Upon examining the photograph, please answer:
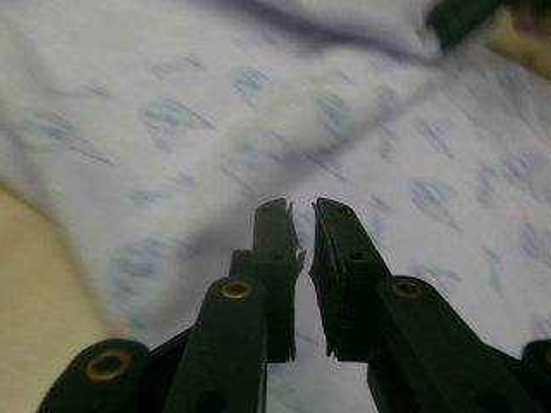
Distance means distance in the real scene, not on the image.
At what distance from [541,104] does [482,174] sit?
0.354 feet

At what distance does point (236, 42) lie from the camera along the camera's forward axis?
0.186 m

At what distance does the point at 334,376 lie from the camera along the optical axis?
114mm

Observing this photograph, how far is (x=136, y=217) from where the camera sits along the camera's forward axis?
0.118 metres

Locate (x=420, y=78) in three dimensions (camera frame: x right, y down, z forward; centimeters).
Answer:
(8.6, -7.6, 22.3)

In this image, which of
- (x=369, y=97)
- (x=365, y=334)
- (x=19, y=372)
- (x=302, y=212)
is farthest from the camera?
(x=369, y=97)

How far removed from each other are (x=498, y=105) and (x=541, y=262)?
10.9 centimetres

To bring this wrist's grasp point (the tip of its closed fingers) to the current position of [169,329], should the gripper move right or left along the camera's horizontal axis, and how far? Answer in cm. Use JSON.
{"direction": "left", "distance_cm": 3.6}

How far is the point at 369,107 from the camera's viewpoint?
19.6 cm

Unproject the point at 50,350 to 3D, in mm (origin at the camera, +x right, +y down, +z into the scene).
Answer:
(-68, 43, 110)

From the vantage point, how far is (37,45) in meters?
0.149

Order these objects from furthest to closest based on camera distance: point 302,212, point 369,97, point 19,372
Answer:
point 369,97
point 302,212
point 19,372

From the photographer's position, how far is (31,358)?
10.7 centimetres

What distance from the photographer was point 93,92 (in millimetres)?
148

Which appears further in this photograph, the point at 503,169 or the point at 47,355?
the point at 503,169

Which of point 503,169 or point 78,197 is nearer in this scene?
point 78,197

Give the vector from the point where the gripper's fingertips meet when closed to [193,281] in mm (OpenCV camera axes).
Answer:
(-32, 15, 1)

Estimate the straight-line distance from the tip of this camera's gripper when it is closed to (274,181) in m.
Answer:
0.046

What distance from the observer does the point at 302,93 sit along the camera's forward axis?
180mm

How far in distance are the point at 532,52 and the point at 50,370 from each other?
0.429 m

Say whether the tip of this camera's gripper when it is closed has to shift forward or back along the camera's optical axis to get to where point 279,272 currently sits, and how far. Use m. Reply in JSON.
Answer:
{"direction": "back", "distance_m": 0.036}

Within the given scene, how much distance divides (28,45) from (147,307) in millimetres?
121

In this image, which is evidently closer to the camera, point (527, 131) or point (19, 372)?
point (19, 372)

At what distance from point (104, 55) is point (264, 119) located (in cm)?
7.5

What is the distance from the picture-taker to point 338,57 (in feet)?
0.659

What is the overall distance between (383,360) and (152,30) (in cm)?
17.2

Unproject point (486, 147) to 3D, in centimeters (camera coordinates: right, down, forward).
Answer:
(12.3, -3.5, 22.0)
